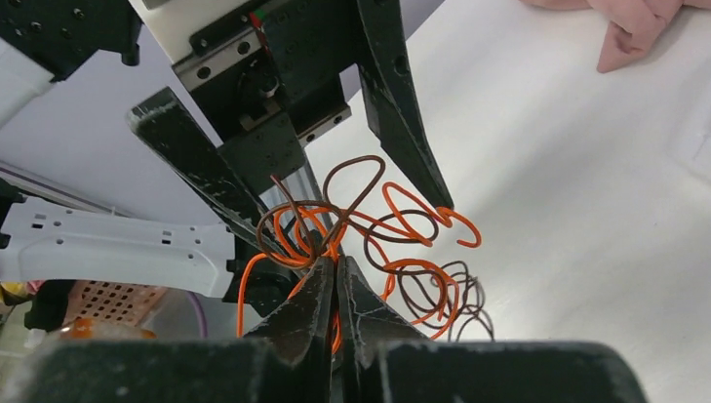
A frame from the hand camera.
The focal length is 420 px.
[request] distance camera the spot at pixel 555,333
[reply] Roughly 342mm.
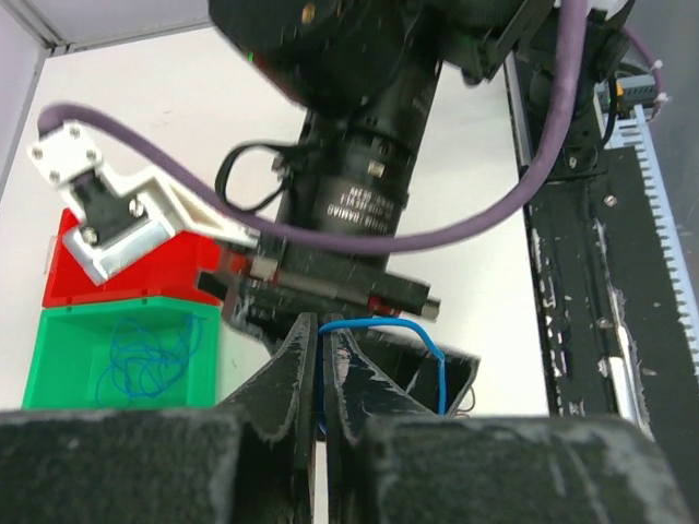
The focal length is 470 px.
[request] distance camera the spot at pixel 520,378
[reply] Roughly 442mm.
